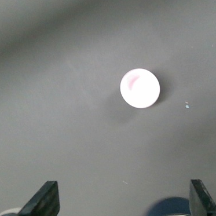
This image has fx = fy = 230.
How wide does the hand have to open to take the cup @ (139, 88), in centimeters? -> 8.7 centimeters
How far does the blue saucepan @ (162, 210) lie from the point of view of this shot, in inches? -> 20.5 inches
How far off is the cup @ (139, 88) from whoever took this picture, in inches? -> 19.2 inches
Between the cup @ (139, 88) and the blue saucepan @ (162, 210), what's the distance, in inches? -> 11.2 inches
